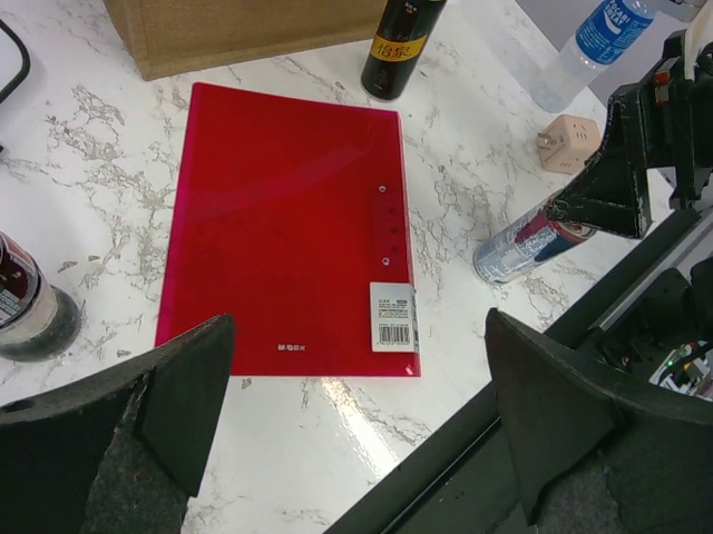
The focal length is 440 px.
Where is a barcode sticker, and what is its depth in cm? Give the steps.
Location: (394, 334)
Edge pixels: (393, 284), (394, 351)
Apparent span = √((394 − 393)² + (351 − 284)²) = 67 px
True span ≈ 6.8 cm
Depth = focal length × true span / apparent span = 440 × 6.8 / 67 = 44.7 cm
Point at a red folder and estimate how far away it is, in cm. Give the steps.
Location: (291, 228)
Edge pixels: (173, 222), (409, 256)
Apparent span = √((409 − 173)² + (256 − 222)²) = 238 px
True span ≈ 23.7 cm
Depth = focal length × true span / apparent span = 440 × 23.7 / 238 = 43.8 cm
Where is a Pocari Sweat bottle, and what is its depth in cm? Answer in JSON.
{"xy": [615, 25], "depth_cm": 51.9}
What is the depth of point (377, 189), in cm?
48.8
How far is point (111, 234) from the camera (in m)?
0.39
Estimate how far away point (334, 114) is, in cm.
51.3
